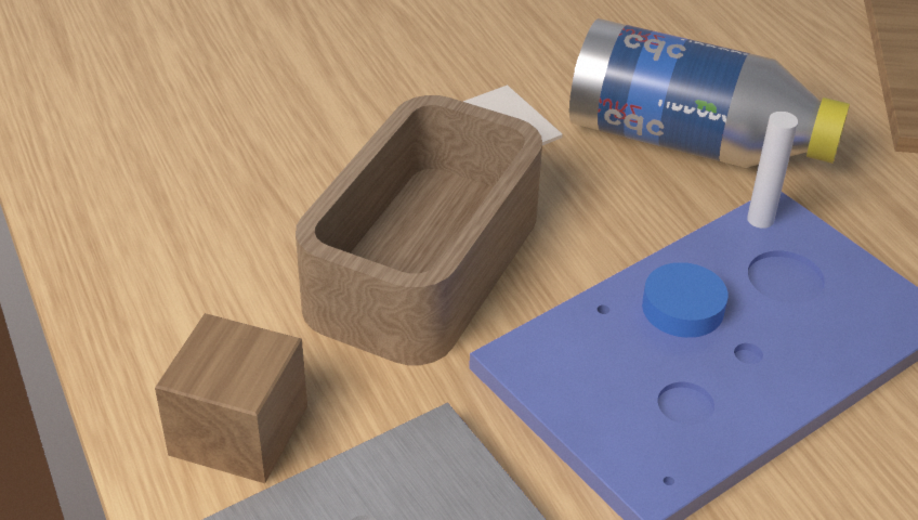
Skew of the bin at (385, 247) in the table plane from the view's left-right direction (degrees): 64°
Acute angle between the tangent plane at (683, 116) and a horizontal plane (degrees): 76°
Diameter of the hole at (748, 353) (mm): 12 mm
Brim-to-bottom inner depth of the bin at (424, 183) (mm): 38 mm
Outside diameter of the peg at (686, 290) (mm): 36 mm
